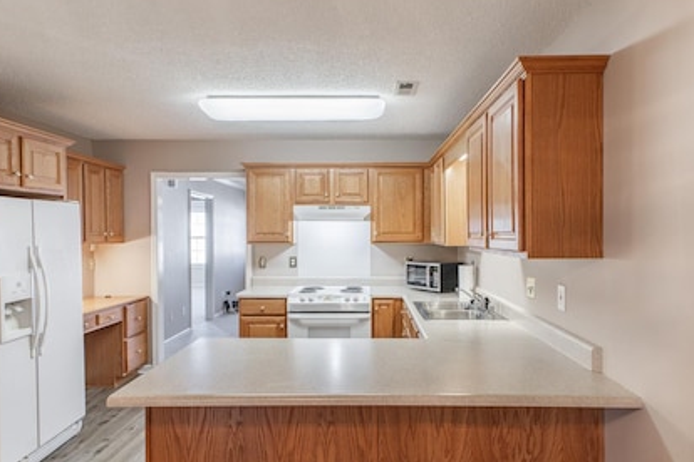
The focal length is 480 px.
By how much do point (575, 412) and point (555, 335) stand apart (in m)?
0.46

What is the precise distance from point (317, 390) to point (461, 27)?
1.80 metres

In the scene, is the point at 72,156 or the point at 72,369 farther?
the point at 72,156

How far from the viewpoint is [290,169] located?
477 cm

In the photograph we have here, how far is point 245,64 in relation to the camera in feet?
9.15

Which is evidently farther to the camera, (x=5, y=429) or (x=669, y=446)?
(x=5, y=429)

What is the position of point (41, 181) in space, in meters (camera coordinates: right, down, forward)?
(-2.09, -0.33, 3.32)

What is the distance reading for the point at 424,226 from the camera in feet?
15.7

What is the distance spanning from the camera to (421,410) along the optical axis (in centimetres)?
190

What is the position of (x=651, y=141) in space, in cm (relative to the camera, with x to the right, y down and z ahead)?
(100, -29, 159)

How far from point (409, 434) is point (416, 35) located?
1873mm

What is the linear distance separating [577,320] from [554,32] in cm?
140

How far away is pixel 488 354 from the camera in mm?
2226

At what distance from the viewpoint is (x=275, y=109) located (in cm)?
352

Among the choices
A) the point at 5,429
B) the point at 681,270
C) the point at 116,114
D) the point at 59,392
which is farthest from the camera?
the point at 116,114

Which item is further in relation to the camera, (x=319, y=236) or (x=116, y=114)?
(x=319, y=236)

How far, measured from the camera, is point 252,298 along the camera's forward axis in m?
4.54

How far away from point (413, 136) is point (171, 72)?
8.37ft

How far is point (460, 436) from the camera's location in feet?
6.22

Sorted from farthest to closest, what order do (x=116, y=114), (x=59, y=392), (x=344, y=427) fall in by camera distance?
(x=116, y=114), (x=59, y=392), (x=344, y=427)

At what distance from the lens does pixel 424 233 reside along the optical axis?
189 inches

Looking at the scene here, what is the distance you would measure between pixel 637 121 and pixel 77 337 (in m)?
3.70

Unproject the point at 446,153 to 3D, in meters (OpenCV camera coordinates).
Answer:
(0.75, -0.58, 3.65)
